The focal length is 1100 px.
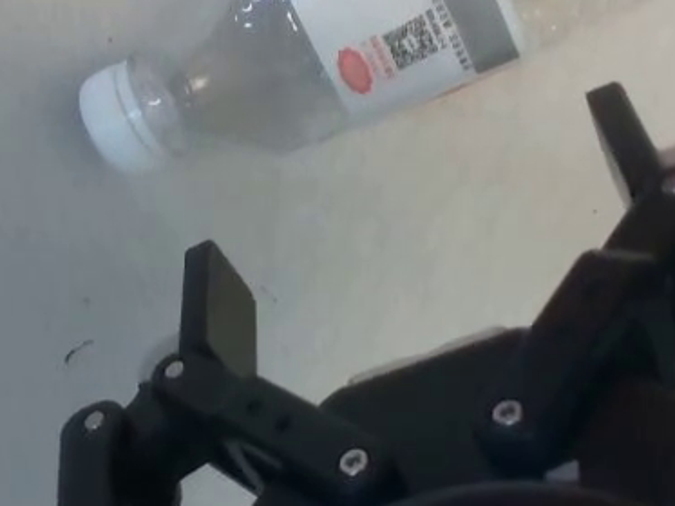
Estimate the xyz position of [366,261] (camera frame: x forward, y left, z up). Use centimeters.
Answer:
(40.7, -1.1, -0.3)

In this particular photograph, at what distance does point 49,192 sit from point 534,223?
172 mm

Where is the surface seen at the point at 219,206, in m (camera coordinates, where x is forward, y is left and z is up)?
(0.388, 0.041, 0.016)

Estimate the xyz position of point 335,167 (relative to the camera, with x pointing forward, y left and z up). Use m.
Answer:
(0.383, 0.001, 0.029)

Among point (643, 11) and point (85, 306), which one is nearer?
point (643, 11)

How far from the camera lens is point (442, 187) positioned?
1.281ft

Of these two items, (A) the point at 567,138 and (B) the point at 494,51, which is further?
(A) the point at 567,138

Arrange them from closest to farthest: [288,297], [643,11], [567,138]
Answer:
[643,11], [567,138], [288,297]

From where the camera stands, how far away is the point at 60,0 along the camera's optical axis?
341 mm

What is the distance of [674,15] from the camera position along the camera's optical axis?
1.184 ft

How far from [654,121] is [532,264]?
0.217ft

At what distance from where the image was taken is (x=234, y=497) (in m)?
0.476

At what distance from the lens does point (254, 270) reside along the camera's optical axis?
15.93 inches

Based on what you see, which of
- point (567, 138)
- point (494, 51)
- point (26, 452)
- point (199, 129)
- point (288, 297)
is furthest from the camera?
point (26, 452)

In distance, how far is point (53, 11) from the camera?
343 millimetres

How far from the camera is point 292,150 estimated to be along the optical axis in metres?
0.377

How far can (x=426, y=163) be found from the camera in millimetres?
385

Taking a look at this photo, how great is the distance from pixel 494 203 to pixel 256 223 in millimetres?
85

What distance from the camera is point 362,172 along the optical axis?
38.4 cm

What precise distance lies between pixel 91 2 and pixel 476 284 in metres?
0.173

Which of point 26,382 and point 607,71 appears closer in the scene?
point 607,71

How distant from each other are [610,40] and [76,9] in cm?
16.8

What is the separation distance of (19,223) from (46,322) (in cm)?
4.5
